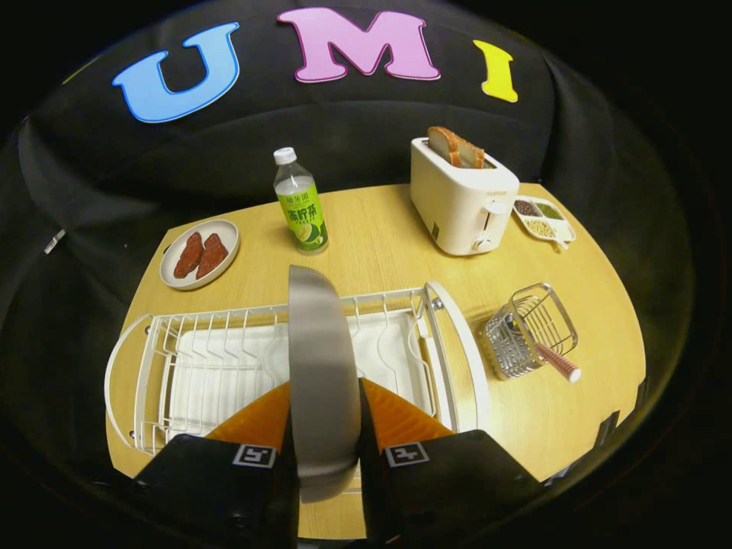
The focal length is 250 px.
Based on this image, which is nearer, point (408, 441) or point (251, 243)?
point (408, 441)

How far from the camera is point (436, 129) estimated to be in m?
0.320

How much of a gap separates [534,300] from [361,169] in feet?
1.700

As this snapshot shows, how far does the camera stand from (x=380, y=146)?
0.545m

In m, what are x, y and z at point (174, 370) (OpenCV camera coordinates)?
(-0.288, 0.169, 0.272)

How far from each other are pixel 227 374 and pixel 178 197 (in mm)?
540

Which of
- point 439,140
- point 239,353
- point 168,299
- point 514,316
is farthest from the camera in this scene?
point 168,299

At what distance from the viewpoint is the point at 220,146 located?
0.426 metres

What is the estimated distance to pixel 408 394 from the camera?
25.8 centimetres

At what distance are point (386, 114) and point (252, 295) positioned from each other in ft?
1.772

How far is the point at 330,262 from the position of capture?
41.6cm

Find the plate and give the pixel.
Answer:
(318, 366)

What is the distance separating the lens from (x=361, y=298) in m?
0.289

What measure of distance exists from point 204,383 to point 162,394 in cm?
8.0

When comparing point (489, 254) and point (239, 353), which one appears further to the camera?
point (489, 254)

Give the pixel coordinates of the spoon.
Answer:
[557, 361]

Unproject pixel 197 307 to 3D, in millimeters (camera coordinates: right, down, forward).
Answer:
(-288, 64, 357)

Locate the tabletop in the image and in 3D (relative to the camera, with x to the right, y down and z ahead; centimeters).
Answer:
(385, 252), at (3.4, -4.4, 42.9)

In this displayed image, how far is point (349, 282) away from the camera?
385 mm

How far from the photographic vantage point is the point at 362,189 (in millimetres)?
581
